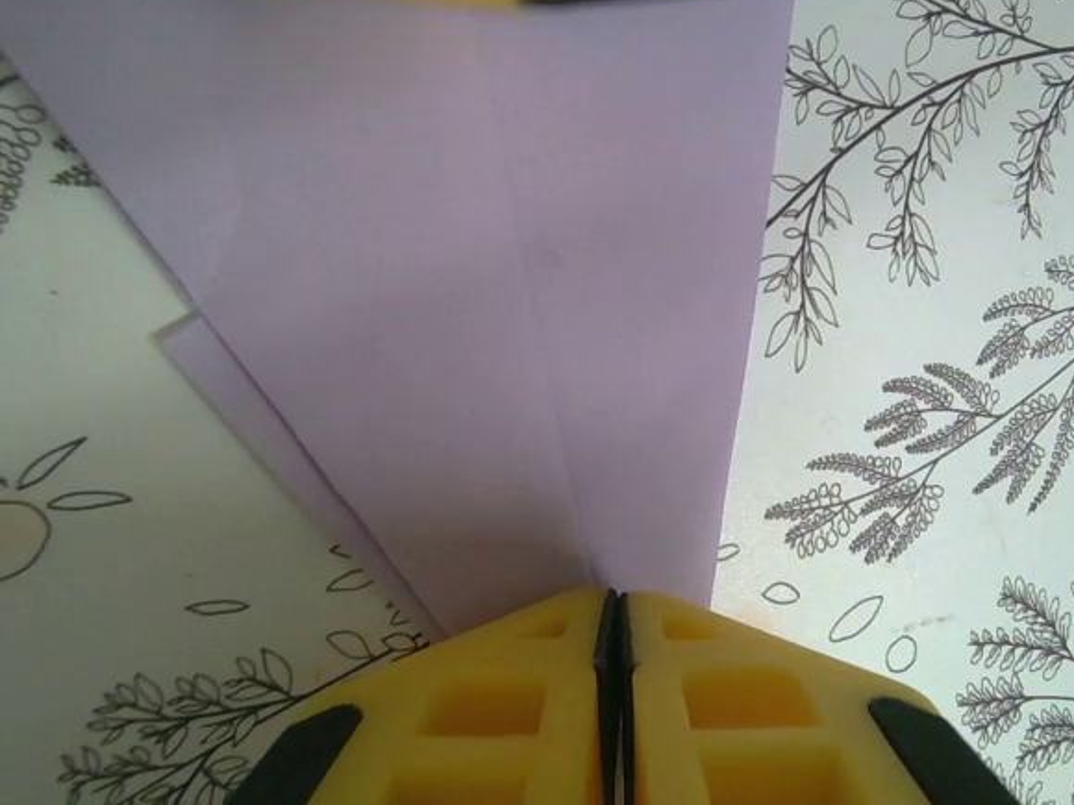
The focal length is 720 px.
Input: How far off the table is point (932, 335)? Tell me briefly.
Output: Relative to the table, the height of point (932, 335) is 0 mm.
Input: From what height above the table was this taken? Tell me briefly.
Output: The lens's height over the table is 89 mm.
